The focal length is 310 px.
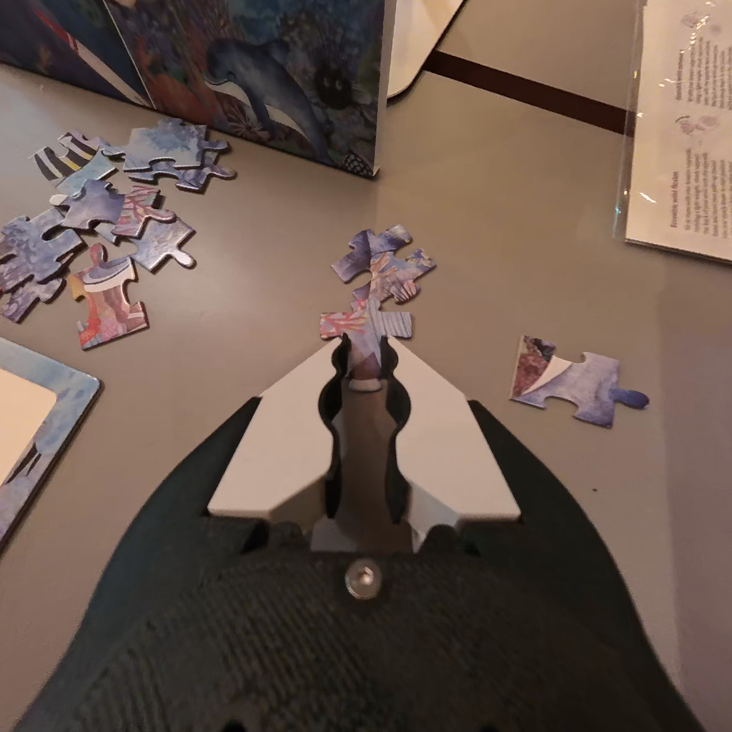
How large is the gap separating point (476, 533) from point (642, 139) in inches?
9.97

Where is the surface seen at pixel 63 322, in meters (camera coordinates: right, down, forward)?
(-0.160, -0.023, 0.162)

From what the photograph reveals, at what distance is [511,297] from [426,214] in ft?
0.222

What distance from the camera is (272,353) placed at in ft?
0.511

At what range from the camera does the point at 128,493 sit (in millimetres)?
139

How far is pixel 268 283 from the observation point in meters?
0.166

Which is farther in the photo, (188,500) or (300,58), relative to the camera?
(300,58)

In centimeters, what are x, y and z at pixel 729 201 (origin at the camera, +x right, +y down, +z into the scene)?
(20.1, -9.1, 17.0)

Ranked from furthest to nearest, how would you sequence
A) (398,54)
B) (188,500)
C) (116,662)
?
(398,54) → (188,500) → (116,662)

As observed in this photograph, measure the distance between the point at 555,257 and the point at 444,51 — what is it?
169 mm

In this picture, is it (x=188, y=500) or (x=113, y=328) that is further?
(x=113, y=328)

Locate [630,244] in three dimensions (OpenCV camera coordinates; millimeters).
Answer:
(145, -66, 168)

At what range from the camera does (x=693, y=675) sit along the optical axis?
0.117m

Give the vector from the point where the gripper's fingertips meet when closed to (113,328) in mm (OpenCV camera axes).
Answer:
(-131, -5, 7)

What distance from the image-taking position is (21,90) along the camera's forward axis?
20.7 cm

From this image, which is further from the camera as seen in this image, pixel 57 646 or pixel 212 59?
pixel 212 59

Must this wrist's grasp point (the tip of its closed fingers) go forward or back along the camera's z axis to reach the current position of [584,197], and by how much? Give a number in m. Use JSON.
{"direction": "forward", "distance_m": 0.024}

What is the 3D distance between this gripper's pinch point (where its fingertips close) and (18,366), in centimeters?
17.7

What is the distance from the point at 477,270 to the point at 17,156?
0.955 ft

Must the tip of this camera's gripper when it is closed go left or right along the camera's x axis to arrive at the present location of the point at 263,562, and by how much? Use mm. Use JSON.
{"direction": "left", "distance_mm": 17}

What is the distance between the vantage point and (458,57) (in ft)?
0.682

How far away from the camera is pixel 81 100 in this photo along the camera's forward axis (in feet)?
0.668

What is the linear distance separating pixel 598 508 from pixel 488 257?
0.131 m

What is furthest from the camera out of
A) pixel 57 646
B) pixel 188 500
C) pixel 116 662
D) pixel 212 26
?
pixel 212 26

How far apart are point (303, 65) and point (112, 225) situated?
0.136 meters

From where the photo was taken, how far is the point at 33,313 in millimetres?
164

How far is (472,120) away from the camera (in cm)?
19.3
